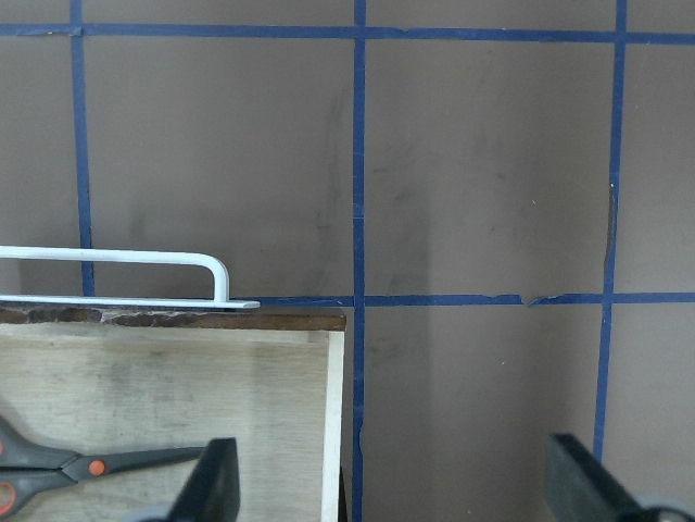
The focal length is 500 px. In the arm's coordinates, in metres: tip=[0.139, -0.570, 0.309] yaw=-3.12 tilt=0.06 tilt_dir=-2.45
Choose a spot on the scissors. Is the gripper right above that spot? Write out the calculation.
Scissors: at (33, 468)
Spot straight below the gripper: (348, 305)
Offset right in the picture ≈ -0.222 m
Offset up in the picture ≈ -0.087 m
Picture right, in the arm's axes = (cos(yaw), sin(yaw)) = (cos(-3.12), sin(-3.12)) = (-1.000, -0.022)
Picture up, in the arm's axes = (-sin(yaw), cos(yaw)) = (0.022, -1.000)
Move = offset right × picture right + offset up × picture up = -0.222 × (-1.000, -0.022) + (-0.087) × (0.022, -1.000) = (0.220, 0.092) m
Target = tip + move = (0.139, -0.570) + (0.220, 0.092) = (0.359, -0.478) m
Length of the move = √(0.220² + 0.092²) = 0.238 m
Lined up (within 0.02 m)? 0.238 ≥ 0.02, so no
